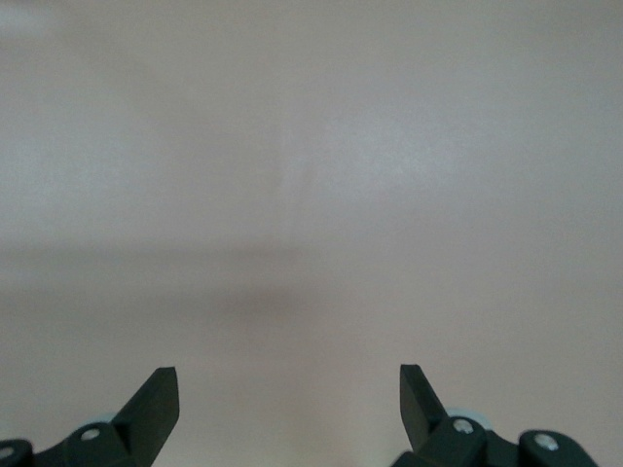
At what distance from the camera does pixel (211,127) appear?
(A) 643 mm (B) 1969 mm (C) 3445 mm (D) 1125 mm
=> A
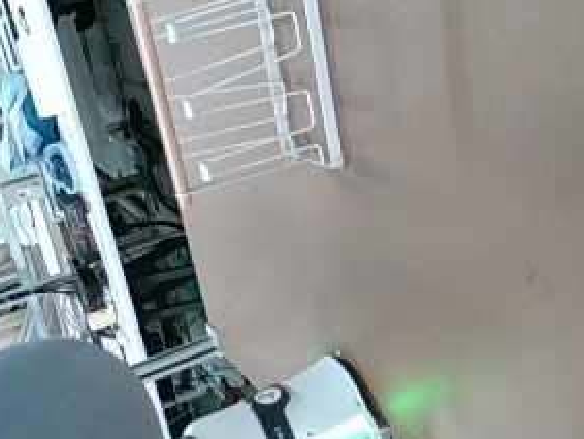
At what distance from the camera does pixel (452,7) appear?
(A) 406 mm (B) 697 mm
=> B
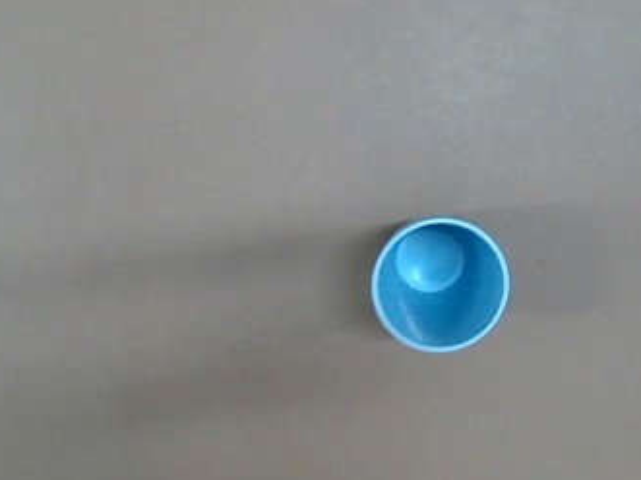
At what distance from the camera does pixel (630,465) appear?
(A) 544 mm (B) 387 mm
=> A
